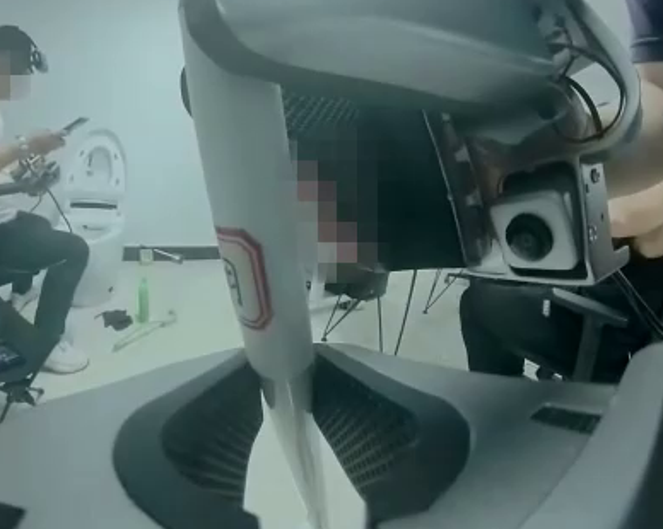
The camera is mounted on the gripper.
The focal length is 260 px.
Is it more than 2 m from the camera to pixel column 222, row 325? Reply YES or NO.
NO
In this picture, how far from the camera is pixel column 173, row 110? Use a full sentence.
The estimated depth of pixel column 173, row 110 from the camera is 1.47 m.
what is distance between pixel column 173, row 110 and pixel column 166, row 260
Use a full sentence.
As the crow flies, pixel column 173, row 110 to pixel column 166, row 260 is 1.21 m.
